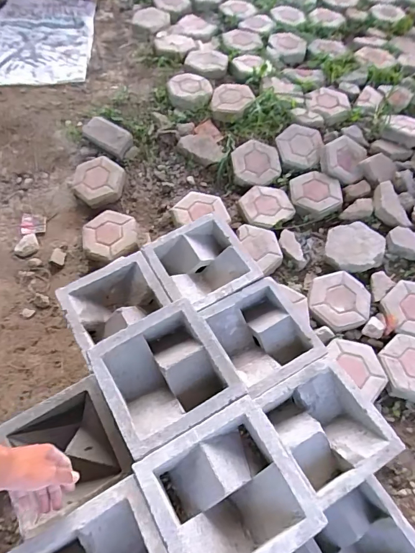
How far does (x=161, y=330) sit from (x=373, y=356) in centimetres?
83.2

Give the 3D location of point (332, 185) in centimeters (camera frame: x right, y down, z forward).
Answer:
(50.9, -37.2, 159.0)

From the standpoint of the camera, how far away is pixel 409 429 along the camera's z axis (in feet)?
3.79

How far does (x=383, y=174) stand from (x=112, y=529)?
1567 millimetres

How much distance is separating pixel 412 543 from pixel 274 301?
0.54 m

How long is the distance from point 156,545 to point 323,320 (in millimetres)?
941

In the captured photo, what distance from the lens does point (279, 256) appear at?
1.44 metres

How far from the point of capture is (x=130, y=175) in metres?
1.62

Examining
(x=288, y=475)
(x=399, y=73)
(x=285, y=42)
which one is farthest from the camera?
(x=285, y=42)

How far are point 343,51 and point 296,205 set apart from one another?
4.346 feet

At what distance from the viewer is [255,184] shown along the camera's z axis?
5.267 feet

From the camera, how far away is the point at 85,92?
178.0 cm

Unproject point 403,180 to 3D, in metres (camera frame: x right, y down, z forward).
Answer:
(0.803, -0.393, 1.595)

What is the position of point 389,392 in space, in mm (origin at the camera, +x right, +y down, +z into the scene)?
(558, 354, 1191)

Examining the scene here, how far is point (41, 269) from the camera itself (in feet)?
4.74

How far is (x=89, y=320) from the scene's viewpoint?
2.636 feet

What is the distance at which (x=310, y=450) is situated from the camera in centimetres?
67.2

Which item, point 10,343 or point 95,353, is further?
point 10,343

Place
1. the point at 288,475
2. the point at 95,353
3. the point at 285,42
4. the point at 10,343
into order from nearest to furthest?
1. the point at 288,475
2. the point at 95,353
3. the point at 10,343
4. the point at 285,42

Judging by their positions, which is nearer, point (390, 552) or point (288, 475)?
point (288, 475)

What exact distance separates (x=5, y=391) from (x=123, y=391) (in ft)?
2.45

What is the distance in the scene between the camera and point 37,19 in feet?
7.44
